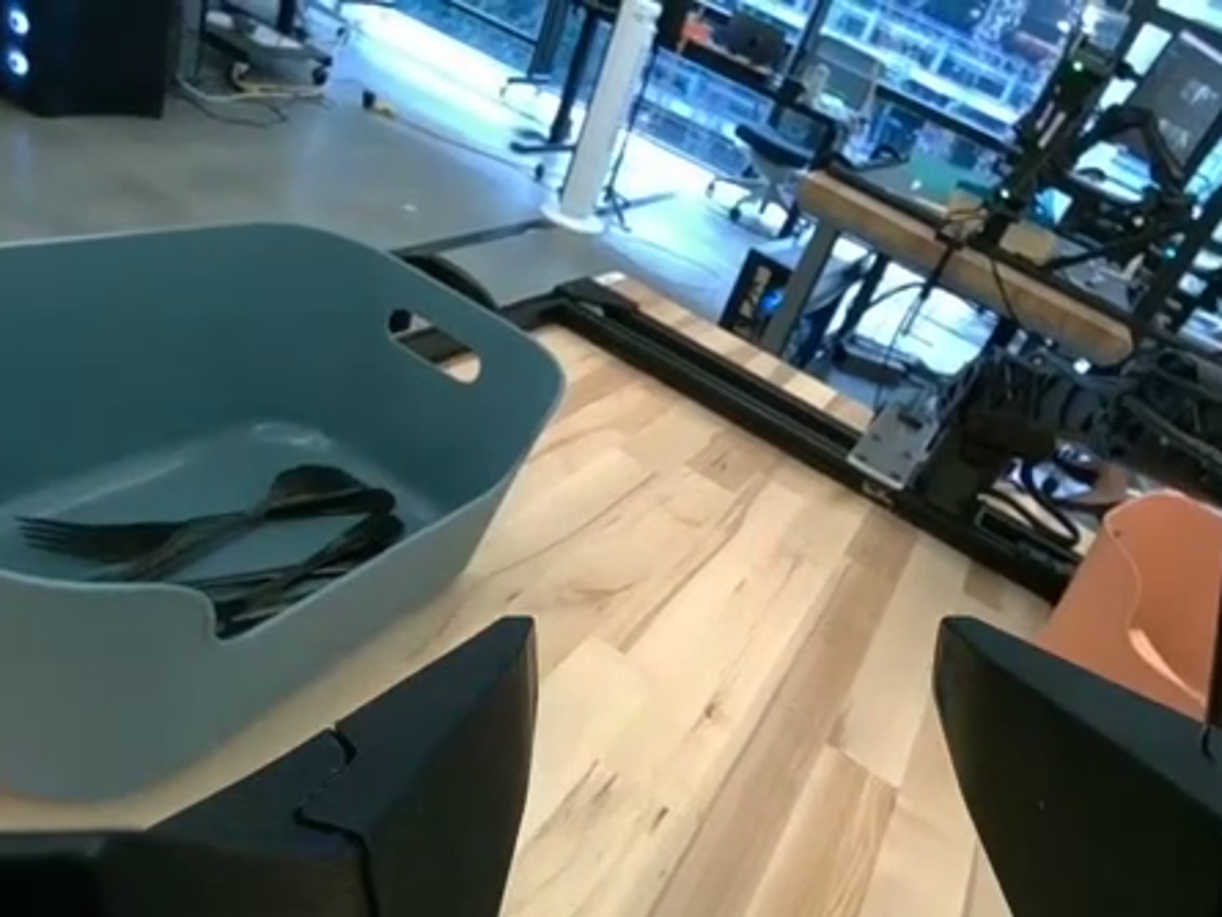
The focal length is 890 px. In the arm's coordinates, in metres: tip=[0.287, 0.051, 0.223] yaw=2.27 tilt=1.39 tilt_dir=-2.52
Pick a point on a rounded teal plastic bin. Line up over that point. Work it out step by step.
Rounded teal plastic bin: at (94, 380)
Spot straight below the gripper: below the picture
Gap right in the picture ≈ -0.209 m
Gap up in the picture ≈ 0.278 m
Picture right, in the arm's axes = (cos(yaw), sin(yaw)) = (cos(2.27), sin(2.27)) = (-0.644, 0.765)
Picture up, in the arm's axes = (-sin(yaw), cos(yaw)) = (-0.765, -0.644)
Move = gap right × picture right + gap up × picture up = -0.209 × (-0.644, 0.765) + 0.278 × (-0.765, -0.644) = (-0.078, -0.339) m
Target = tip + move = (0.287, 0.051) + (-0.078, -0.339) = (0.209, -0.288) m
Distance to move = √((-0.078)² + (-0.339)²) = 0.348 m
Already lined up (within 0.02 m)? 0.348 ≥ 0.02, so no
